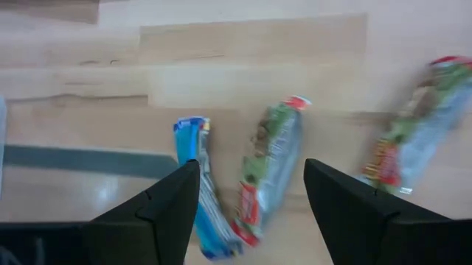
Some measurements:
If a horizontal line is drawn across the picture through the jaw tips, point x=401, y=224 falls below it.
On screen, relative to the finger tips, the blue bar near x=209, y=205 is lower.
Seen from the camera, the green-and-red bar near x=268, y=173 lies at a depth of 200 millimetres.
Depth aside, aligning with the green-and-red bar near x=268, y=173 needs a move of 18 millimetres to the right and 48 millimetres down.
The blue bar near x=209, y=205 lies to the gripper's left.
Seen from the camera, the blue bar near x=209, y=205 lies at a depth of 204 millimetres.
